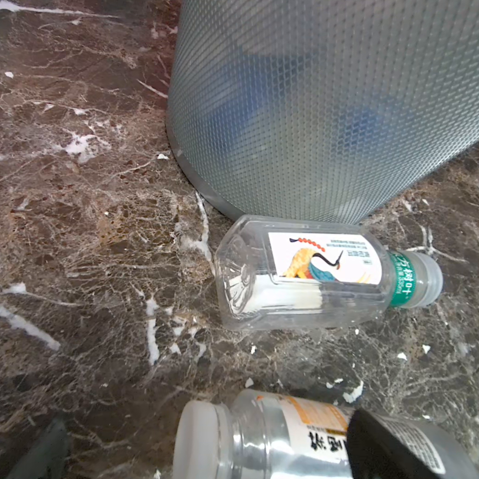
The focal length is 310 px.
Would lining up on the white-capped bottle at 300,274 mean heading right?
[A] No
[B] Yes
B
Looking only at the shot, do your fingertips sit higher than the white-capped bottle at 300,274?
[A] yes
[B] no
B
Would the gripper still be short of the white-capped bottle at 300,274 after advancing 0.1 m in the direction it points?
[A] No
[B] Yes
A
